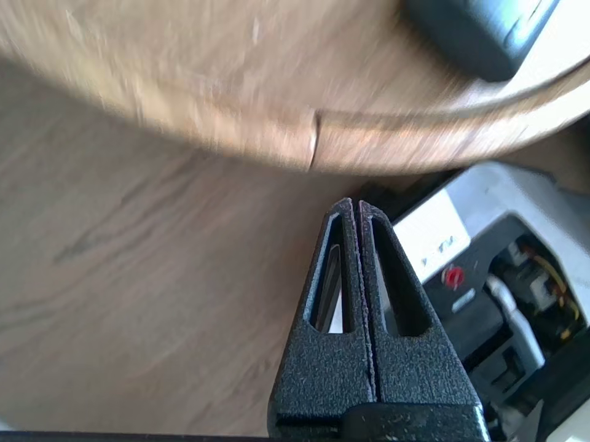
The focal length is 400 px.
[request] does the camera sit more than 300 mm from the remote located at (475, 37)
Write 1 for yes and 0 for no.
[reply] 0
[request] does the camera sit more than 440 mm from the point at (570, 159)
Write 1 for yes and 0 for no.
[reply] 1
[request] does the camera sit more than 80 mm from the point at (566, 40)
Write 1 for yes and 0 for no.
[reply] 1
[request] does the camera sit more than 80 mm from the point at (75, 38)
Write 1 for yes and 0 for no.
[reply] 1
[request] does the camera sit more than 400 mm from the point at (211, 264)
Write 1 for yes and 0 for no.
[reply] 1
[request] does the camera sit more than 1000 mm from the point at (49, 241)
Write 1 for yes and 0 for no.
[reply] 0
